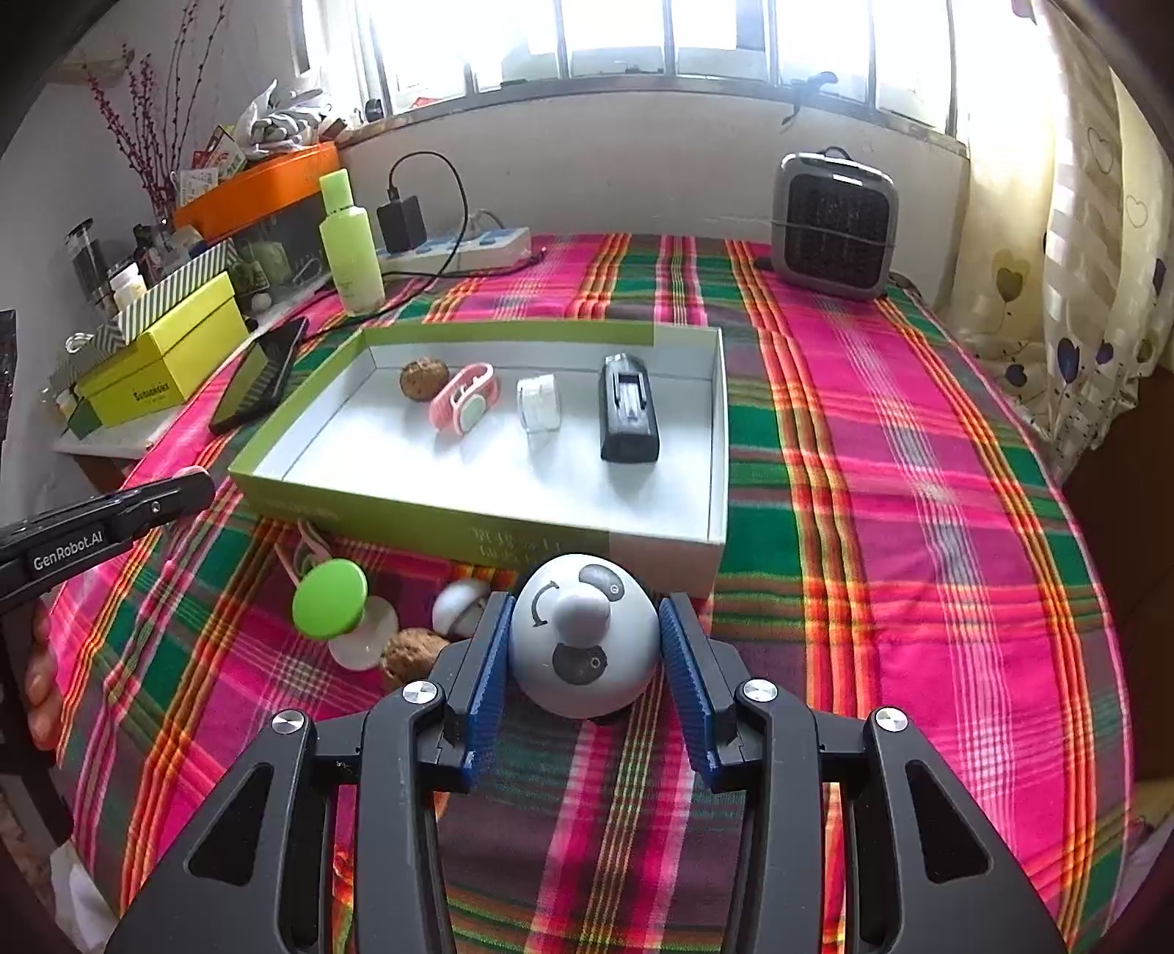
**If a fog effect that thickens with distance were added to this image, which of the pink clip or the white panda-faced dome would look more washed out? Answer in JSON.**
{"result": "the pink clip"}

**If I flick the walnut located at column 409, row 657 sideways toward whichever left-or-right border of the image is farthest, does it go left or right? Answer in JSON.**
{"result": "right"}

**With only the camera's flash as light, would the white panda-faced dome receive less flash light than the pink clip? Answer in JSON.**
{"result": "no"}

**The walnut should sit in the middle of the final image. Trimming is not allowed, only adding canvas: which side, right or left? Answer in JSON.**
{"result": "left"}

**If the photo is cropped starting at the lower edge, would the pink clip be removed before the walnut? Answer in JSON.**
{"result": "no"}

